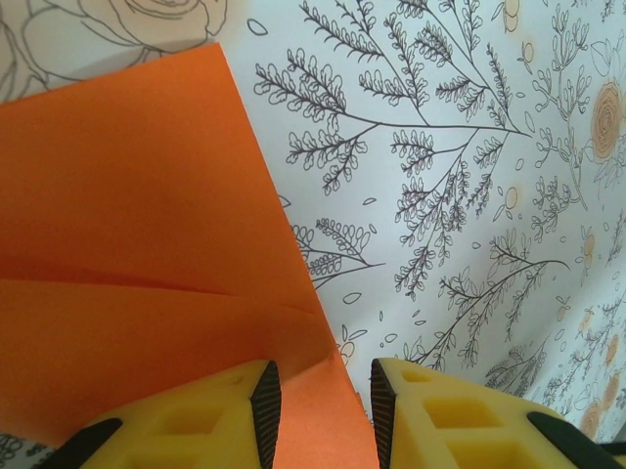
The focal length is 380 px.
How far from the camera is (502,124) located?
140mm

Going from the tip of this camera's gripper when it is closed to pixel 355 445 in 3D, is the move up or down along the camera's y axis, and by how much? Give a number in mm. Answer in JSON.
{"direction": "down", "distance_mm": 30}

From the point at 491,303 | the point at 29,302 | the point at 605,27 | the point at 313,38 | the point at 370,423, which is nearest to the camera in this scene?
the point at 29,302

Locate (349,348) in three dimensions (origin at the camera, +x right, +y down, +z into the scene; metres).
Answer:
(0.010, 0.033, 0.110)

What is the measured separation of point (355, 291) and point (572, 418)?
0.722 ft

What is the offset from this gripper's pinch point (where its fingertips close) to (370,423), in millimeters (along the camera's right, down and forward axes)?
(15, 25, 25)

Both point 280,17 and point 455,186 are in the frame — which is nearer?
point 280,17

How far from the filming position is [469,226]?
136mm

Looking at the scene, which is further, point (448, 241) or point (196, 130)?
point (448, 241)

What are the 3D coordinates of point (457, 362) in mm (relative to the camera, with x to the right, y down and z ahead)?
(54, 49, 146)

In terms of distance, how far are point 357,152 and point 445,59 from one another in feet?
0.150

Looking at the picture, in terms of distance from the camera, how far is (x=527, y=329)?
178 mm

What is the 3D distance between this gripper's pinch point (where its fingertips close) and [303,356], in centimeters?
0.8

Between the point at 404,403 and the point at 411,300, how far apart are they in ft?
0.189

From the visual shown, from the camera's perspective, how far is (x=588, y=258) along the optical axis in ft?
0.689

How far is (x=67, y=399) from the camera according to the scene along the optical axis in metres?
0.068

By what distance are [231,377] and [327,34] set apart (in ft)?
0.265

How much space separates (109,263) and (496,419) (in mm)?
73

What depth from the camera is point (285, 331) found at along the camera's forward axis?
94 mm

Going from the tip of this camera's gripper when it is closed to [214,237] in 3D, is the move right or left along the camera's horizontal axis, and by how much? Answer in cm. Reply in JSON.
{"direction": "left", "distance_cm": 2.3}

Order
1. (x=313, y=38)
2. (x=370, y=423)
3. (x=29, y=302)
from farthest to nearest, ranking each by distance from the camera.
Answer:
(x=370, y=423) > (x=313, y=38) > (x=29, y=302)

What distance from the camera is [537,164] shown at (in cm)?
16.0

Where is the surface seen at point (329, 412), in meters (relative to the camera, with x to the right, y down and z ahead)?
(0.004, 0.050, 0.107)

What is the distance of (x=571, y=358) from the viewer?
0.219 m

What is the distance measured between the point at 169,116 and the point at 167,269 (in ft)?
0.096

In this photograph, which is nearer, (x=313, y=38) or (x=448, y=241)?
(x=313, y=38)

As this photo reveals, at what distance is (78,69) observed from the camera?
0.206 feet
